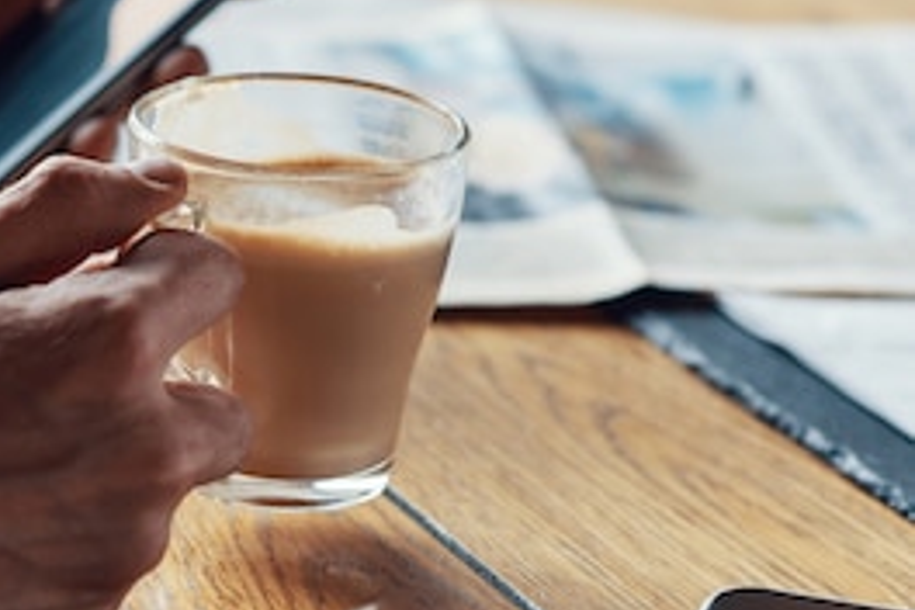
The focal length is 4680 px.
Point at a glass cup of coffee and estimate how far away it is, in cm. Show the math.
Position in the image: (313, 261)
Edges: (299, 77), (330, 504)
Size in the image = sqrt((330 - 299)^2 + (504 - 77)^2) = 428 px
True size: about 8.6 cm
Distance from the camera = focal length * true size / size in the image = 4680 * 8.6 / 428 = 94.0 cm
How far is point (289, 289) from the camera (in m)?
0.93
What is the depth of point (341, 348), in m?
0.94
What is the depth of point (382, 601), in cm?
92.8
